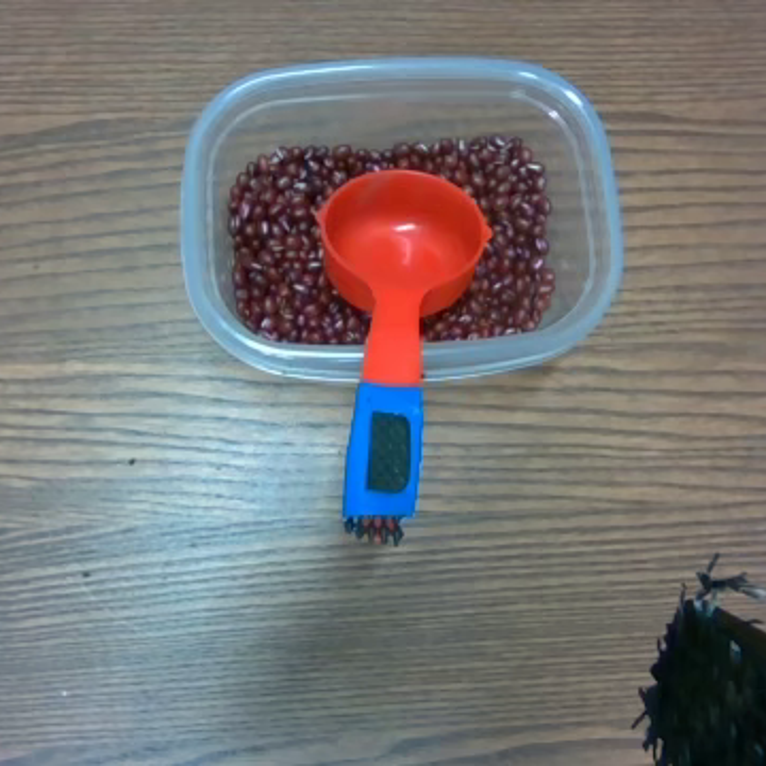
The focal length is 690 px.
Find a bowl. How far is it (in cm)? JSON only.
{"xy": [377, 103], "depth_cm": 27.0}
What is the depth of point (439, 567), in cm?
30.0
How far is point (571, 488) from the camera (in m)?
0.308
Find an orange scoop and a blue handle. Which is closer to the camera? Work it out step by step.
Orange scoop: pixel (403, 222), depth ≈ 29.5 cm
Blue handle: pixel (384, 439), depth ≈ 21.8 cm
Comparison: 21.8 < 29.5
Closer: blue handle
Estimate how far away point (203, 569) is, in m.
0.297
